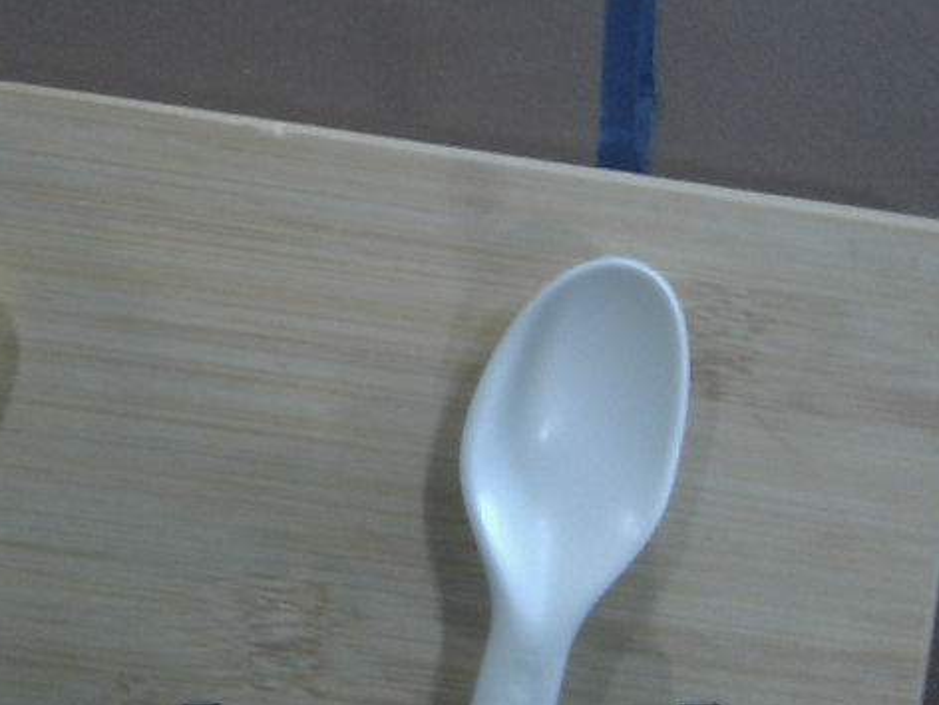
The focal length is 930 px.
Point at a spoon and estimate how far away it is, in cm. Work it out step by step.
Location: (577, 409)
Edge pixels: (574, 267), (574, 640)
Size in the image = 640 - 267 = 373 px
Physical size ≈ 5.8 cm
Depth = focal length * physical size / size in the image = 930 * 5.8 / 373 = 14.5 cm
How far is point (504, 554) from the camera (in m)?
0.144
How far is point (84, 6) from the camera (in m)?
0.165
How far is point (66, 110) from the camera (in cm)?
15.2
